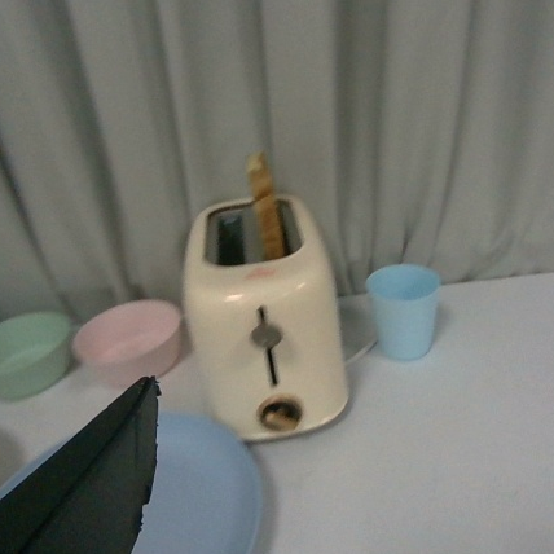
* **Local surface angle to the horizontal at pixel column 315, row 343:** 85°
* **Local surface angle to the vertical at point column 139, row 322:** 30°
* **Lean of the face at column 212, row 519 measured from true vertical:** 86°
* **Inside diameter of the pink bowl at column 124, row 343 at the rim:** 10.4cm
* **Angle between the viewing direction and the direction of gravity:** 60°
